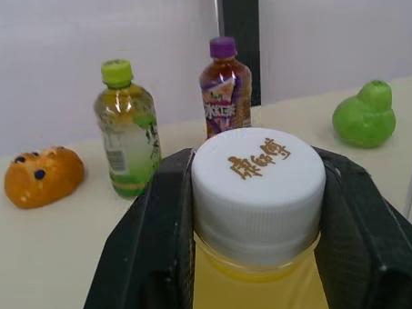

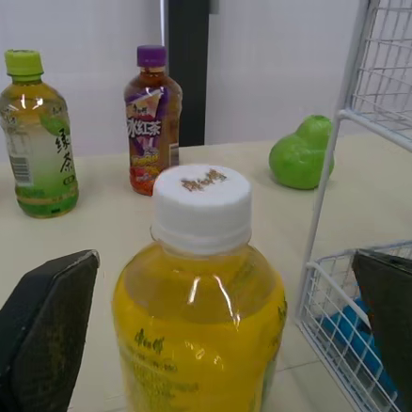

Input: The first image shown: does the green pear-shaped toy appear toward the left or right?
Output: right
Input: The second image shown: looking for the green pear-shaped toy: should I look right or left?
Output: right
